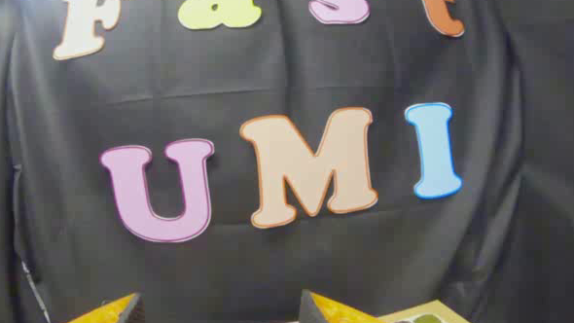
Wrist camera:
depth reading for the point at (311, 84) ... 87.4 cm
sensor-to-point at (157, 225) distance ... 78.0 cm
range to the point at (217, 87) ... 83.0 cm
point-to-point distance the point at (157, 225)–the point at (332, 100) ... 61.9 cm
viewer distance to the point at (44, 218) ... 70.5 cm
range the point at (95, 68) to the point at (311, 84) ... 63.0 cm
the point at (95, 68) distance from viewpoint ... 77.7 cm
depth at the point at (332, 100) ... 88.0 cm
